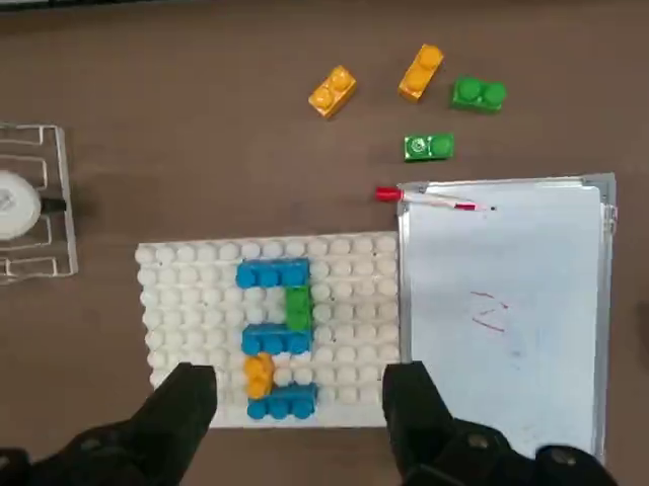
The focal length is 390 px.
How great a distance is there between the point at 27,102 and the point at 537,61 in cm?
74.1

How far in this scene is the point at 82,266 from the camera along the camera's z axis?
0.612 meters

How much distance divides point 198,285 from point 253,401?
18.3 centimetres

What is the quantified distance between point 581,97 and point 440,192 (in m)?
0.234

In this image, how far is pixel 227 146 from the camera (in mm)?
574

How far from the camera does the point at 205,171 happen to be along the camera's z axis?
0.581m

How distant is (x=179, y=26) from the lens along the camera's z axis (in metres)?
0.558

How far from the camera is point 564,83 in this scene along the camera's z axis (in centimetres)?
53.2

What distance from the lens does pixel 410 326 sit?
22.15 inches

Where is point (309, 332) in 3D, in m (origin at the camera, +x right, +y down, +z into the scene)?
(-0.024, 0.117, 0.539)

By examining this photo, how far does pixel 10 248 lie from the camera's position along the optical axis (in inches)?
23.98

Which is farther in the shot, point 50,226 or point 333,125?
point 50,226

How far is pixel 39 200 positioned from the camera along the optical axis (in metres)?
0.491

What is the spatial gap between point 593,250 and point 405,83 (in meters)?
0.347

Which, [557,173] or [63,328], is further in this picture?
[63,328]

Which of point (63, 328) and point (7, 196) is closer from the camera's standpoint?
point (7, 196)

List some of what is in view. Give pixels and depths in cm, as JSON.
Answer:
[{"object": "blocks", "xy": [275, 339], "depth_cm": 53.0}]

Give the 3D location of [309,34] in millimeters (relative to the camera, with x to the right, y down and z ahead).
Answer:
(-25, -299, 548)
